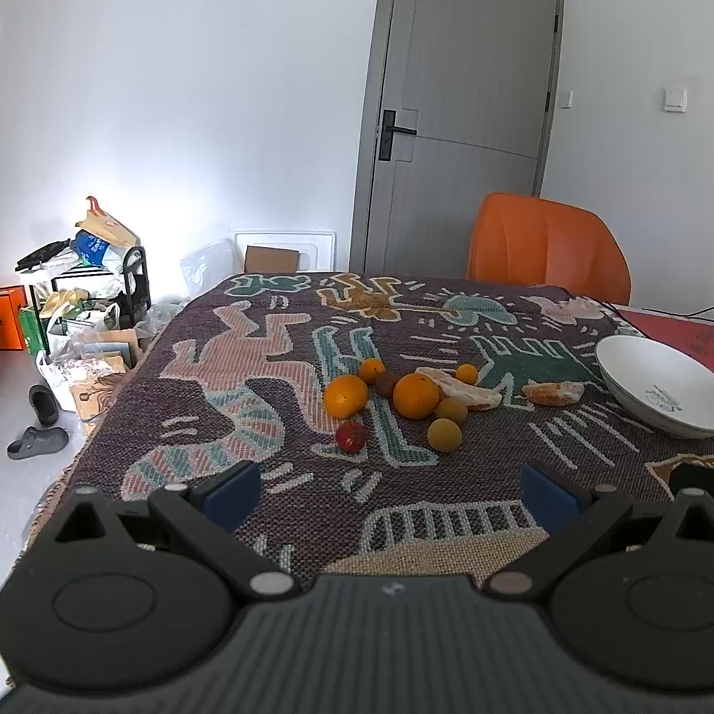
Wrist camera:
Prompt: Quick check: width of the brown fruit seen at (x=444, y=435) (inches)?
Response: ~1.1 inches.

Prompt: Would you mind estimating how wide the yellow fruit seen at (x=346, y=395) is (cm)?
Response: ~3.9 centimetres.

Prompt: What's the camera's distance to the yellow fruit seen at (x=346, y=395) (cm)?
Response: ~33.5 centimetres.

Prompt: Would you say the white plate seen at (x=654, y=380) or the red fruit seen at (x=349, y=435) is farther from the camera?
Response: The white plate.

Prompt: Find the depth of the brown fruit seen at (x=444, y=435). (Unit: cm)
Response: ~31.9 centimetres.

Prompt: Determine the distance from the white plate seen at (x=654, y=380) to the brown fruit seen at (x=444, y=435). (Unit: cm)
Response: ~33.8 centimetres.

